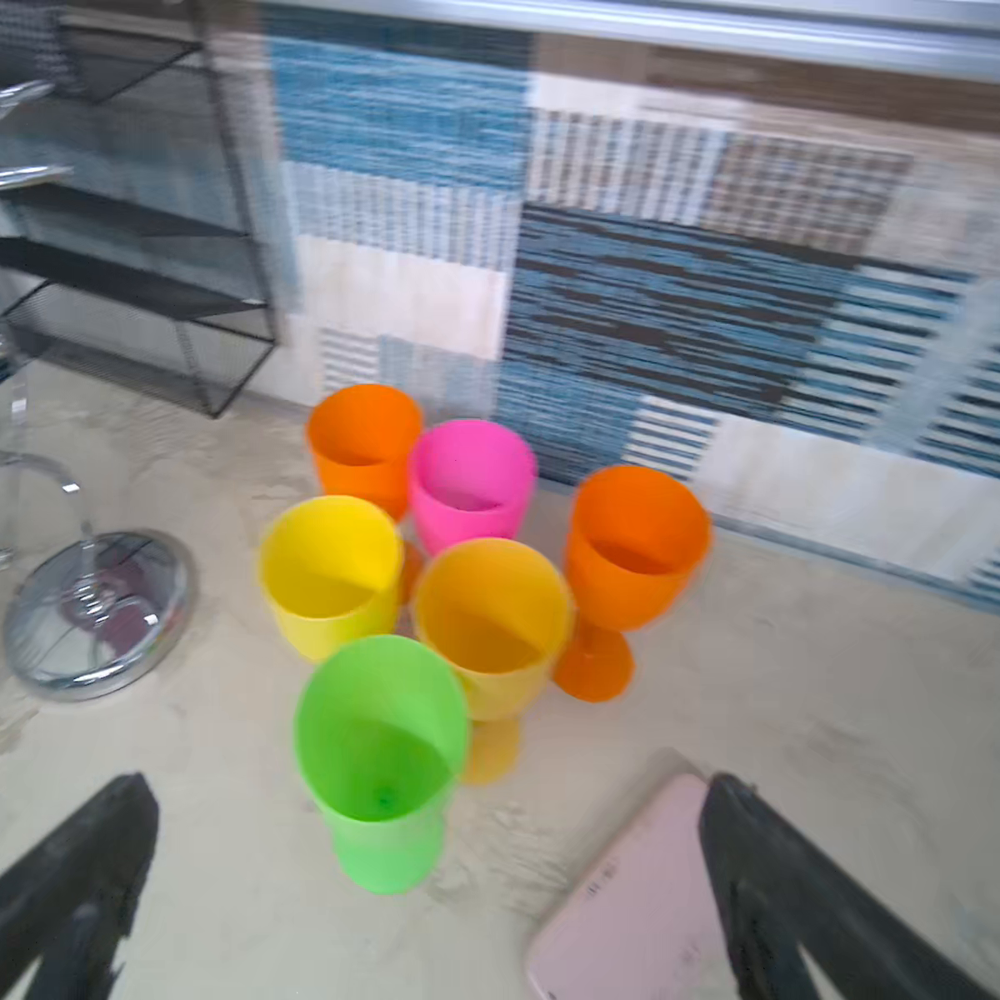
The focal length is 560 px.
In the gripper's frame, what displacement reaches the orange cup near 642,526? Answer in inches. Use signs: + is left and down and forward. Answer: (-5.7, 4.0, 10.8)
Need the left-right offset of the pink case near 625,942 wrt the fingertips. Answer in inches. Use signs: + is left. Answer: -4.5
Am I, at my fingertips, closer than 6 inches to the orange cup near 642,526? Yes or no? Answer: no
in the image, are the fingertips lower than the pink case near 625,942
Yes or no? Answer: no
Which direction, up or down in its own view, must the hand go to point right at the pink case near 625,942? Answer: down
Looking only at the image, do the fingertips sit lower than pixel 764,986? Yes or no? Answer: no
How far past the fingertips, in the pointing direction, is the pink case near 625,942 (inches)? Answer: 4.8
